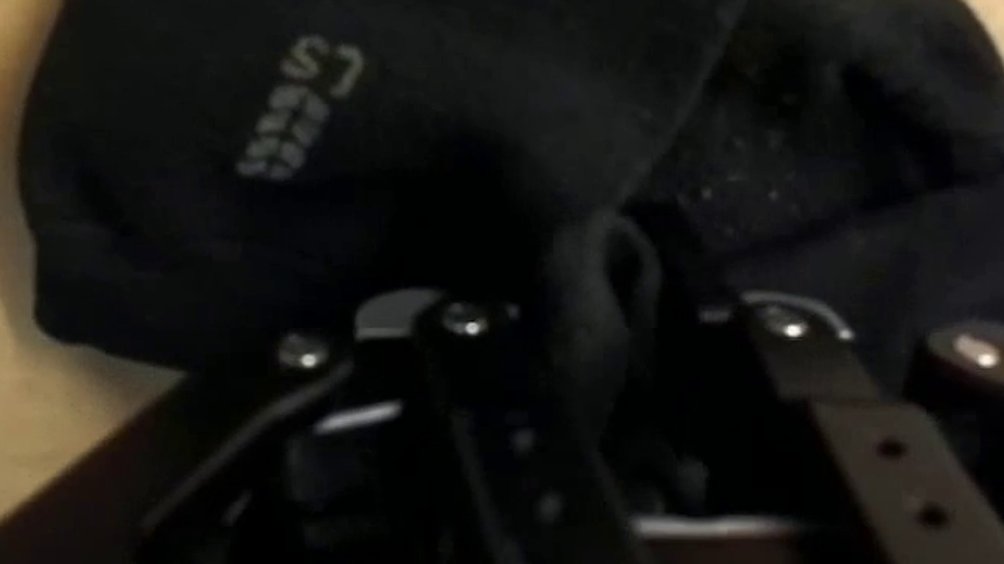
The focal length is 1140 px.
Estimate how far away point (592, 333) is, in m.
0.14
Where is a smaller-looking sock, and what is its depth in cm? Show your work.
Position in the image: (861, 114)
Opposite edges: (686, 126), (988, 34)
Span in pixels = √((988 - 686)² + (126 - 34)²) = 316 px
Physical span ≈ 4.3 cm
Distance = focal length × physical span / span in pixels = 1140 × 4.3 / 316 = 15.5 cm
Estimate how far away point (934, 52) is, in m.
0.16
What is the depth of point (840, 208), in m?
0.17
